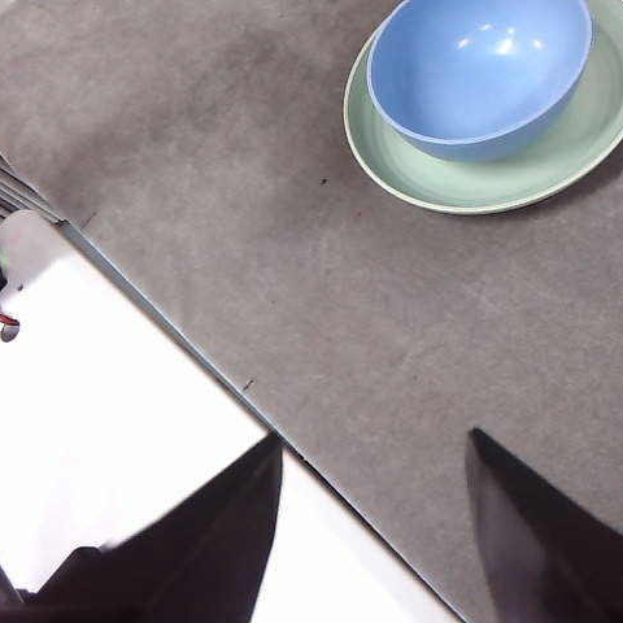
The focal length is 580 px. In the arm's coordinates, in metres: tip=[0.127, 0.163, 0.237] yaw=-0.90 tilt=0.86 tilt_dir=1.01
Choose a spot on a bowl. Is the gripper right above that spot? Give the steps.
Bowl: at (480, 70)
Where the gripper would land: (516, 530)
Error right in the image ≈ 0.006 m (as if seen from straight overhead; perspective puts the point's pixel left of the landing spot)
Error up in the image ≈ 0.300 m
Image right, in the arm's axes = (cos(yaw), sin(yaw)) = (cos(-0.90), sin(-0.90)) = (0.622, -0.783)
Image up, in the arm's axes = (-sin(yaw), cos(yaw)) = (0.783, 0.622)
Move = error right * image right + error up * image up = 0.006 * (0.622, -0.783) + 0.300 * (0.783, 0.622) = (0.239, 0.182) m
New position = tip + move = (0.127, 0.163) + (0.239, 0.182) = (0.366, 0.345) m
Distance to move = sqrt(0.239^2 + 0.182^2) = 0.300 m
Lined up (within 0.02 m)? 0.300 >= 0.02, so no
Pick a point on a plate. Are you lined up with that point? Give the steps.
Plate: at (518, 174)
Where the gripper would land: (516, 530)
Error right in the image ≈ 0.024 m
Error up in the image ≈ 0.216 m
Image right, in the arm's axes = (cos(yaw), sin(yaw)) = (cos(-0.90), sin(-0.90)) = (0.622, -0.783)
Image up, in the arm's axes = (-sin(yaw), cos(yaw)) = (0.783, 0.622)
Move = error right * image right + error up * image up = 0.024 * (0.622, -0.783) + 0.216 * (0.783, 0.622) = (0.184, 0.116) m
New position = tip + move = (0.127, 0.163) + (0.184, 0.116) = (0.311, 0.279) m
Distance to move = sqrt(0.184^2 + 0.116^2) = 0.218 m
Lined up (within 0.02 m)? 0.218 >= 0.02, so no
